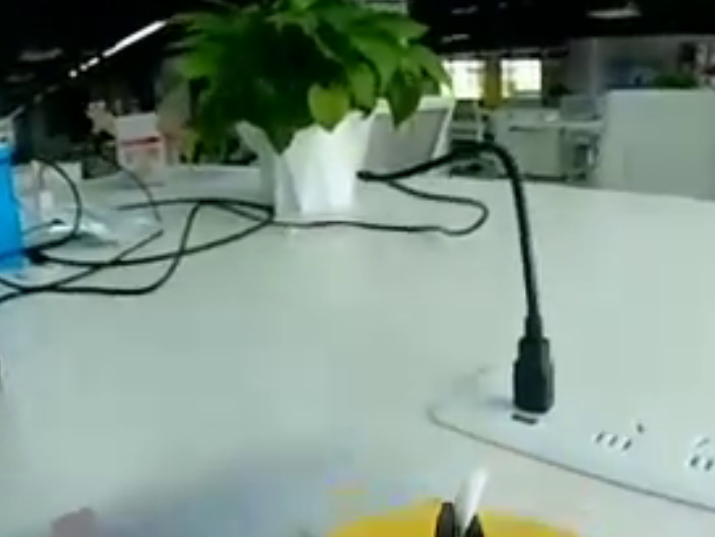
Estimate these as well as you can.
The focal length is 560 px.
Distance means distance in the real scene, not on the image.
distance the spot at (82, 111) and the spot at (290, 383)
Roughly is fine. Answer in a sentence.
A straight line from the spot at (82, 111) to the spot at (290, 383) would be 6.52 metres long.
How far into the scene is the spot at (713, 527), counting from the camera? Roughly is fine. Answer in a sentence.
The spot at (713, 527) lies at roughly 0.15 metres from the camera.
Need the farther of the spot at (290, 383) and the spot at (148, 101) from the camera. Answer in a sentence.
When the spot at (290, 383) and the spot at (148, 101) are compared by camera distance, the farther is the spot at (148, 101).
